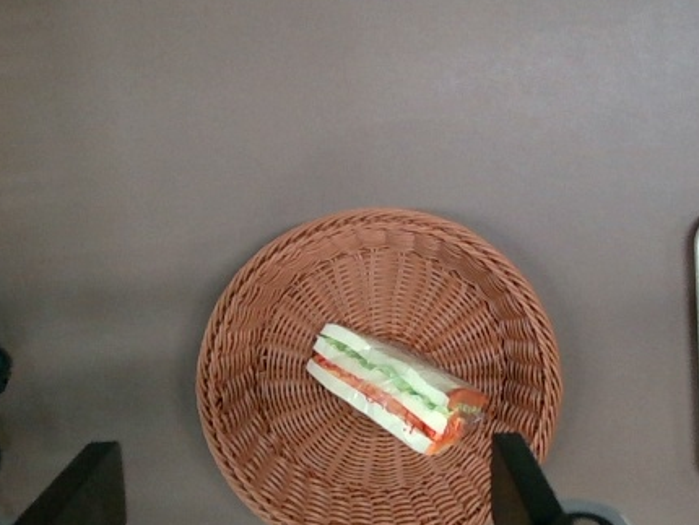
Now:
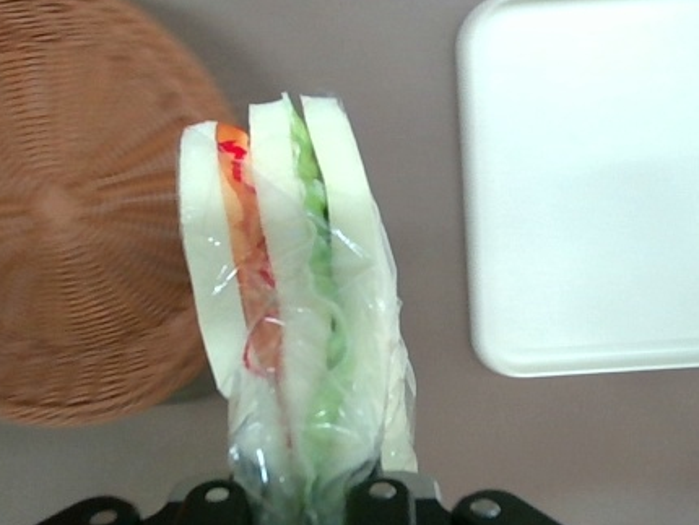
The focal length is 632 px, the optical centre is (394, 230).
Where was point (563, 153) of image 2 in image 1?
out of view
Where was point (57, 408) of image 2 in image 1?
out of view
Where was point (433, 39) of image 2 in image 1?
[668, 234]
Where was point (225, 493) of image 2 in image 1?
on the gripper
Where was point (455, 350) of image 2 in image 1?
[684, 472]
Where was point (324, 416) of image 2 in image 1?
out of view
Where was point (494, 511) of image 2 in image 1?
on the gripper
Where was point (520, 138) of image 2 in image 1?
out of view
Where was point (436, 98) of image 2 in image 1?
[670, 277]
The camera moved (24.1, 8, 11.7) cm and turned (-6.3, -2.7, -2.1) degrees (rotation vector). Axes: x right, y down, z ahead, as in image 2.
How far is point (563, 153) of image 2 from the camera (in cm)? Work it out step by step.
In image 1: out of view, so can't triangulate
Estimated depth: about 42.9 cm
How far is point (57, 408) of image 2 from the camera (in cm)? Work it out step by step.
In image 1: out of view, so can't triangulate
Estimated depth: about 42.6 cm
